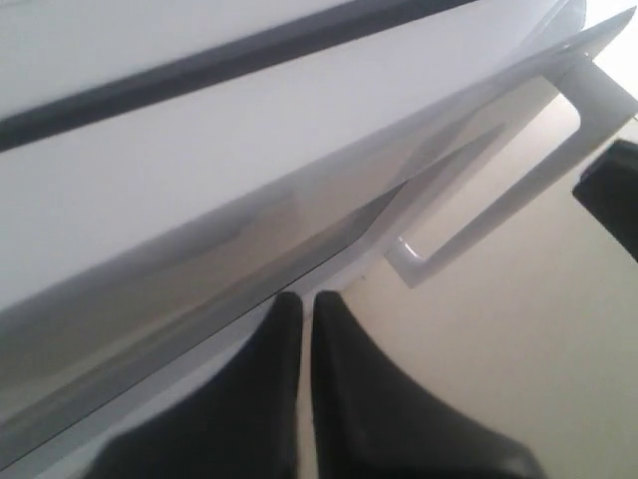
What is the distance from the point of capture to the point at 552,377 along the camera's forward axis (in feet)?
1.269

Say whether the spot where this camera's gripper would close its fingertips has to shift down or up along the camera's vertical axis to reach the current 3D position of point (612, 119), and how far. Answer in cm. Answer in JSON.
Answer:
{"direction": "up", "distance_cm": 6.7}

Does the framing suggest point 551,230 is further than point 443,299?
Yes

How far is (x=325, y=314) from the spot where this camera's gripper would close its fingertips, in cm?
2.1

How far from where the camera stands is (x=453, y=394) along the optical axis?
1.157 ft

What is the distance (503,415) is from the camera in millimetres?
357

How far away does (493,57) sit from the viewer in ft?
0.438

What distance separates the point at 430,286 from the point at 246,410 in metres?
0.346

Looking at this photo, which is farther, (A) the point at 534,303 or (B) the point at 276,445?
(A) the point at 534,303

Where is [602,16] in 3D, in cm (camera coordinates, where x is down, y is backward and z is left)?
(-6.7, -16.6, -9.5)

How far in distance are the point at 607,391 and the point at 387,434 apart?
0.420m

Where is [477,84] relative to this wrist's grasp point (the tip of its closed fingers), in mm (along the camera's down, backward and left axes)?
(-66, -8, -40)

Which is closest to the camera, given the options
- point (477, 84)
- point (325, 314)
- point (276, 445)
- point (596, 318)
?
point (276, 445)

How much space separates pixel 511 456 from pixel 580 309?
1.434 ft

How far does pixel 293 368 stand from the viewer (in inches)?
3.29

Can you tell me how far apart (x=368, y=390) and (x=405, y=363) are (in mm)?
297

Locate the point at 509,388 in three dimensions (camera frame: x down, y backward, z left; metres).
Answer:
(0.128, -0.370, -0.144)

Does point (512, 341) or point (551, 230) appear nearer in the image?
point (512, 341)

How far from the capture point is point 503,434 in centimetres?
34.9

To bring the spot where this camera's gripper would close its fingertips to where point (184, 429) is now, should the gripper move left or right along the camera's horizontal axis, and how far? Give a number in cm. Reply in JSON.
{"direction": "left", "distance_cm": 1.8}

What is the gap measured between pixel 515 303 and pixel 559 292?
0.052 metres

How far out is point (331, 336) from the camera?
93 mm

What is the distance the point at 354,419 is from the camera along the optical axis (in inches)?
2.51

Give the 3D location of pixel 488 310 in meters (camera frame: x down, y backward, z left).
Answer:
(0.076, -0.402, -0.140)

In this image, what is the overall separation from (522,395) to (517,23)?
0.310 m

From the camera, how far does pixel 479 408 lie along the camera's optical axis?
1.159 ft

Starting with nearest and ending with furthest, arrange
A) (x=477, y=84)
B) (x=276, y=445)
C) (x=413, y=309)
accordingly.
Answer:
(x=276, y=445), (x=477, y=84), (x=413, y=309)
